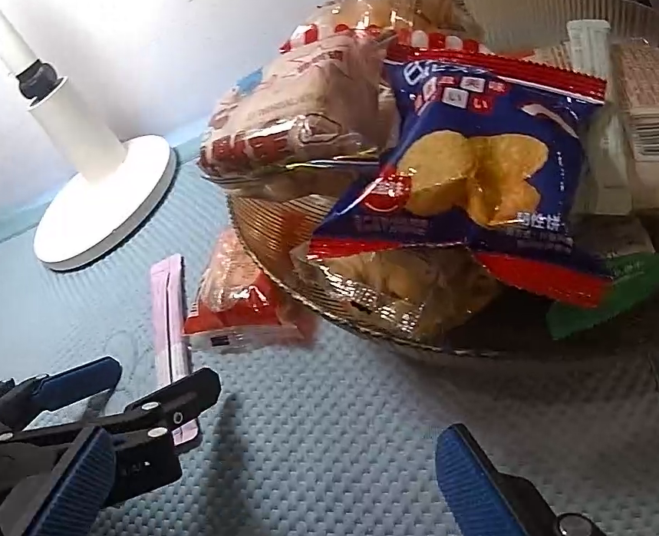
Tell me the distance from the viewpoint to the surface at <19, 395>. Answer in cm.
about 19.2 cm
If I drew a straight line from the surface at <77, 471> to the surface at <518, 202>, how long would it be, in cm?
about 12.9 cm
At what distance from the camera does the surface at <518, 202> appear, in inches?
about 4.9 in
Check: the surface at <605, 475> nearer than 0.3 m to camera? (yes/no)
yes
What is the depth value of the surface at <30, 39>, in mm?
about 367 mm
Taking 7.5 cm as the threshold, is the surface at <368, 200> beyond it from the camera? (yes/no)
yes
